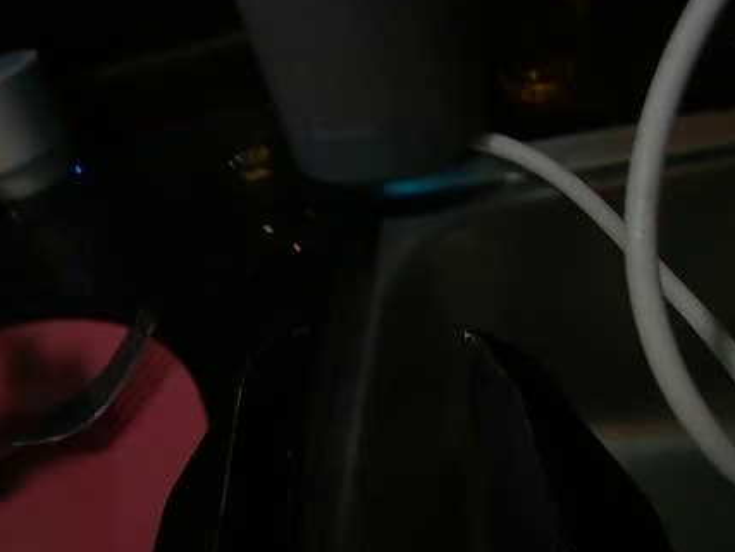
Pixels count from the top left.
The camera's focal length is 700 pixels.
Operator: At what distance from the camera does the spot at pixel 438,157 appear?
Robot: about 36.0 cm
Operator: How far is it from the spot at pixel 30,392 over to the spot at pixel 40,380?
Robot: about 0.6 cm
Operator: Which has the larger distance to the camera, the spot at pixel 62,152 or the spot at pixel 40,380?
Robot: the spot at pixel 62,152
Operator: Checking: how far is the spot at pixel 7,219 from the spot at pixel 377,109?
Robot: about 27.1 cm
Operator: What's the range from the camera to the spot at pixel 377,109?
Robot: about 34.0 cm
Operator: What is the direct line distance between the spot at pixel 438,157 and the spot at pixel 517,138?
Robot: about 4.8 cm
